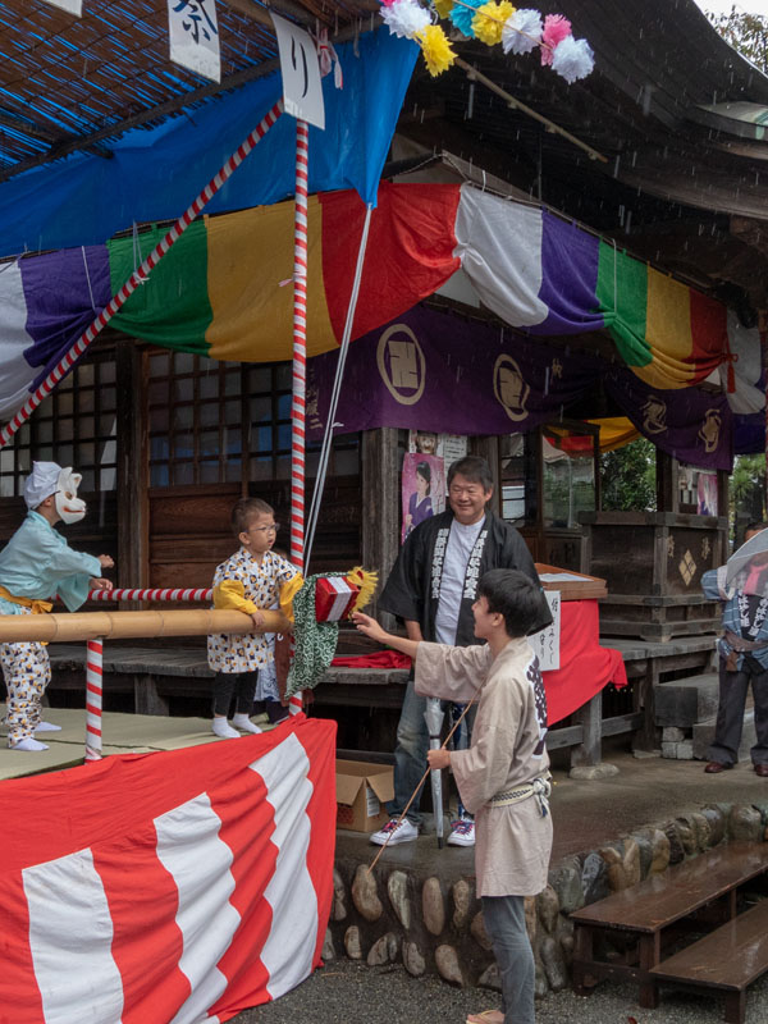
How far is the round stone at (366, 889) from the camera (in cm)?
541.0
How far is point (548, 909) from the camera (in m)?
5.145
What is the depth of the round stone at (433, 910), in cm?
515.2
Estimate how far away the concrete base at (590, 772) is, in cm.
760.9
